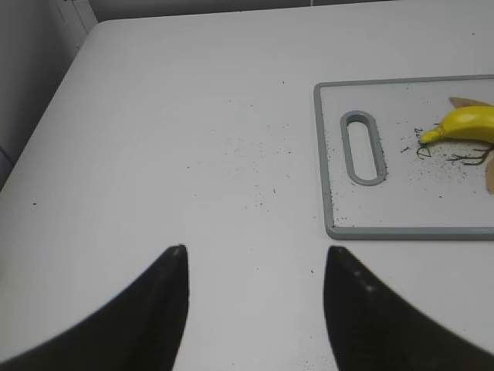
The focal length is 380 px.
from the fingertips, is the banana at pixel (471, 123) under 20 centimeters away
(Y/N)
N.
